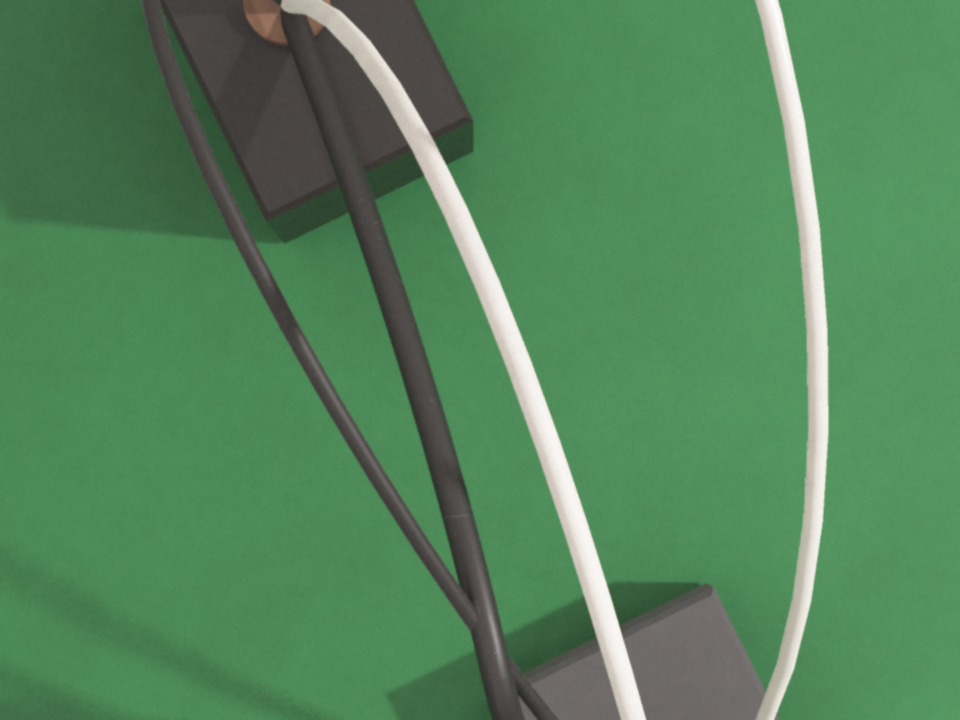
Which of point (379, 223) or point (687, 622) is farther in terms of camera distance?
point (687, 622)

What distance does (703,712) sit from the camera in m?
0.718

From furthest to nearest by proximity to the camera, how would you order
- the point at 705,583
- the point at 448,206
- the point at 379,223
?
the point at 705,583, the point at 379,223, the point at 448,206

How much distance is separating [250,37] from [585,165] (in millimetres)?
134

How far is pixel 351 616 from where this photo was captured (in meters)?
0.748

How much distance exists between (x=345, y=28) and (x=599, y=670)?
244 mm

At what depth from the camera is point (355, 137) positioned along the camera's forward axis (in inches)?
26.98

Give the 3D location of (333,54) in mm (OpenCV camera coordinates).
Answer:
(-46, -97, 687)

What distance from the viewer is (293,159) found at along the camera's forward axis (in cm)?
68.5

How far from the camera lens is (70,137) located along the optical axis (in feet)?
2.482

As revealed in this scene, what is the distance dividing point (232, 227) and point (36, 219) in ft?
0.742

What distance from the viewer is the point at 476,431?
29.59 inches

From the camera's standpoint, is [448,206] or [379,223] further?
[379,223]

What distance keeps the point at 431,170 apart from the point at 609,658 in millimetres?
127

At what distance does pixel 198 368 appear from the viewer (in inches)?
29.62

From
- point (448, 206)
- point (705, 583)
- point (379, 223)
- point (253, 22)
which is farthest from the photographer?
point (705, 583)

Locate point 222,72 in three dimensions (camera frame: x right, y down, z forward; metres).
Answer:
(-0.081, -0.091, 0.686)

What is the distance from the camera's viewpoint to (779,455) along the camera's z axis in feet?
2.465

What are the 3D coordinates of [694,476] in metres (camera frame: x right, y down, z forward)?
(0.074, 0.040, 0.751)

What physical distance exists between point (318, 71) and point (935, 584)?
278 millimetres

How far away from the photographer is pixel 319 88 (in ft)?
2.177

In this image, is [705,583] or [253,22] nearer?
[253,22]
